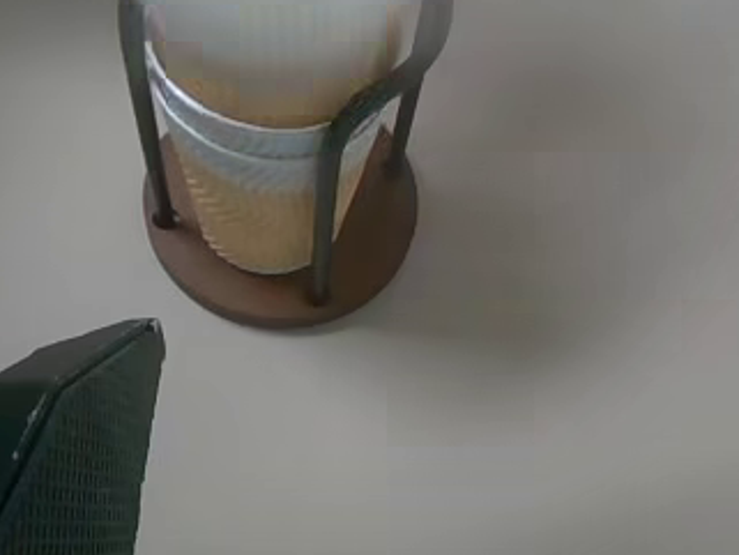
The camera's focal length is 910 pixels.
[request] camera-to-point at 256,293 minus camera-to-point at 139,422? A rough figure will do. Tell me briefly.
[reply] Depth difference is 227 mm.
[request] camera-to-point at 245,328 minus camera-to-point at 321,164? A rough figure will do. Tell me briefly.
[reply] Depth difference is 91 mm.
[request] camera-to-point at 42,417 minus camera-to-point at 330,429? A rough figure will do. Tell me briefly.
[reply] Depth difference is -242 mm.
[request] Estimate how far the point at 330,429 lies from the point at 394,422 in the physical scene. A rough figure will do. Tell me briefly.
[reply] Just about 22 mm.
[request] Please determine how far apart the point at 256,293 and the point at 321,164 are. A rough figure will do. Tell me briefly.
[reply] Roughly 99 mm.
